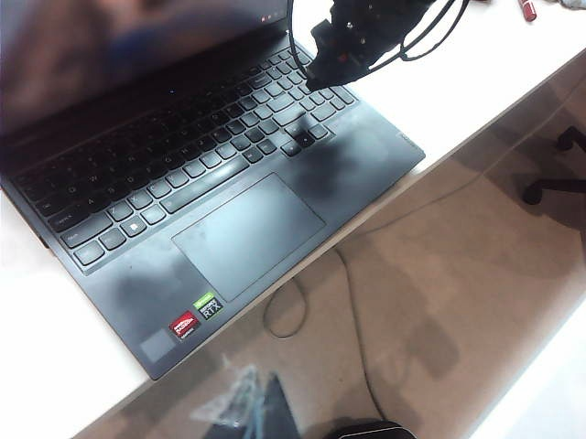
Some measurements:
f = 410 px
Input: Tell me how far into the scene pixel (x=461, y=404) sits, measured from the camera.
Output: 1.157 m
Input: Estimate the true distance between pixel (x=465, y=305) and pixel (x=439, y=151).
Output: 0.967 m
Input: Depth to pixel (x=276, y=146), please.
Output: 0.427 m
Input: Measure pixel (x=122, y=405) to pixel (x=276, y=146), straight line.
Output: 0.266 m
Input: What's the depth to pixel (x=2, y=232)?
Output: 0.341 m
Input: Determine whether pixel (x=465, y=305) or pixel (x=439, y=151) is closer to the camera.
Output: Pixel (x=439, y=151)
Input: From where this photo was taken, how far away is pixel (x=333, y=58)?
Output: 0.377 m
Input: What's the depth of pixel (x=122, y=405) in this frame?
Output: 0.306 m
